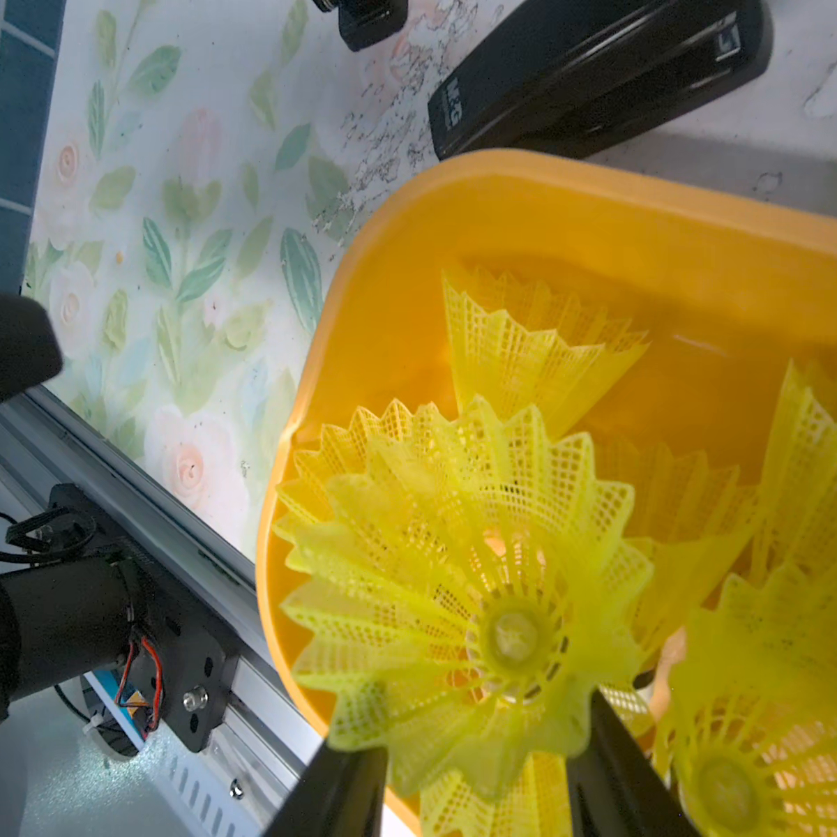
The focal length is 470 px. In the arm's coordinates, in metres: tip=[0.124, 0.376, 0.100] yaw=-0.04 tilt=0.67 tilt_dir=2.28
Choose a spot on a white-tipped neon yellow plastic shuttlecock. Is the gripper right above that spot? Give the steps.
White-tipped neon yellow plastic shuttlecock: pixel (542, 350)
Spot straight below the gripper: (575, 579)
Error right in the picture ≈ 0.003 m
Error up in the picture ≈ 0.071 m
Picture right, in the arm's axes = (cos(yaw), sin(yaw)) = (cos(-0.04), sin(-0.04)) = (0.999, -0.040)
Picture up, in the arm's axes = (-sin(yaw), cos(yaw)) = (0.040, 0.999)
Move = error right × picture right + error up × picture up = 0.003 × (0.999, -0.040) + 0.071 × (0.040, 0.999) = (0.006, 0.071) m
Target = tip + move = (0.124, 0.376) + (0.006, 0.071) = (0.130, 0.447) m
Distance to move = √(0.006² + 0.071²) = 0.071 m
Lined up (within 0.02 m)? 0.071 ≥ 0.02, so no
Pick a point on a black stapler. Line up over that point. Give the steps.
Black stapler: pixel (584, 71)
Spot straight below the gripper: (575, 579)
Error right in the picture ≈ 0.012 m
Error up in the picture ≈ 0.145 m
Picture right, in the arm's axes = (cos(yaw), sin(yaw)) = (cos(-0.04), sin(-0.04)) = (0.999, -0.040)
Picture up, in the arm's axes = (-sin(yaw), cos(yaw)) = (0.040, 0.999)
Move = error right × picture right + error up × picture up = 0.012 × (0.999, -0.040) + 0.145 × (0.040, 0.999) = (0.018, 0.144) m
Target = tip + move = (0.124, 0.376) + (0.018, 0.144) = (0.142, 0.520) m
Distance to move = √(0.018² + 0.144²) = 0.145 m
Lined up already (within 0.02 m)? 0.145 ≥ 0.02, so no
